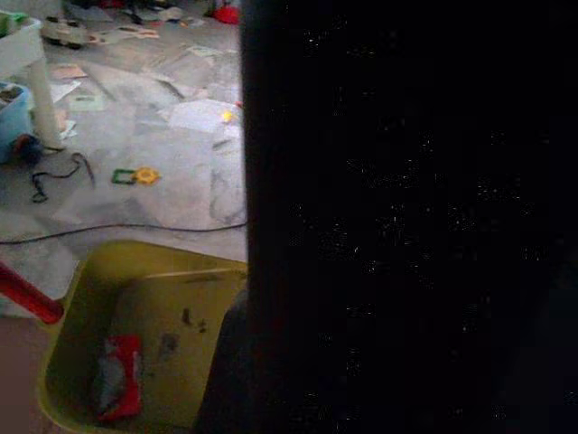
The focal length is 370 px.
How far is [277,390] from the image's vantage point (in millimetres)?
60

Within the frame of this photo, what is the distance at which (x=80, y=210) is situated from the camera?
1.05 metres

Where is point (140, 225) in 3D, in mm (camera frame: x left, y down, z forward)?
(433, 32, 1064)

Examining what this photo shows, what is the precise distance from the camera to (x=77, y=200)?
3.525ft

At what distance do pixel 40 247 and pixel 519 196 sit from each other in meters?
1.11

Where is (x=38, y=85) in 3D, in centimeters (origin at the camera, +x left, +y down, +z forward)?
(73.3, -37.7, 106.7)

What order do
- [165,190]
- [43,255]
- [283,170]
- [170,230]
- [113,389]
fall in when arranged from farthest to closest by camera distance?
[165,190] > [170,230] > [43,255] > [113,389] > [283,170]

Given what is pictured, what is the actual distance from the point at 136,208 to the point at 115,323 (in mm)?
626

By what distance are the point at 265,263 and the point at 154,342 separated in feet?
1.81

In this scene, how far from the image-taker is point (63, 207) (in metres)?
1.04

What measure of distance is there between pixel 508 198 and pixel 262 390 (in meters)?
0.05

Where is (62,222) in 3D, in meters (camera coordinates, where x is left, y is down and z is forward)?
(0.622, 0.023, 1.003)

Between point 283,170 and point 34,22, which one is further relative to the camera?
point 34,22

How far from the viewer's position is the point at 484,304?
0.06m

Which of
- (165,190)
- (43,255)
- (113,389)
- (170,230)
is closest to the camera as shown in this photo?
(113,389)

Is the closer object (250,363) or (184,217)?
(250,363)

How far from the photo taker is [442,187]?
51 mm

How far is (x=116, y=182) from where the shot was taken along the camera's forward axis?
1169 mm

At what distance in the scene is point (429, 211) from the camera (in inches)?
2.06

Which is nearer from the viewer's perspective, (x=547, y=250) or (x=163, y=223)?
(x=547, y=250)

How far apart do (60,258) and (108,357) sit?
0.53 meters

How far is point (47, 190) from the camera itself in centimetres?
107.6
